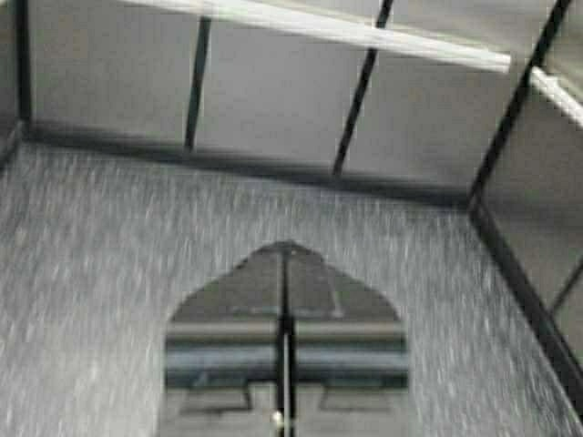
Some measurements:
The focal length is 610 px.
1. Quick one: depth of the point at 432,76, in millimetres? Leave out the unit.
2038
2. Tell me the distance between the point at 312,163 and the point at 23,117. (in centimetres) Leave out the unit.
99.9
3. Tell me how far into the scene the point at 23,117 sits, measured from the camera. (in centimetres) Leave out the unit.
202.1
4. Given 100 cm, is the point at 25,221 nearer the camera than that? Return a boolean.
False
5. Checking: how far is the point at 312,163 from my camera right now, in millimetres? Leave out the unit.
2205
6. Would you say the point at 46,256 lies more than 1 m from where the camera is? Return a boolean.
True
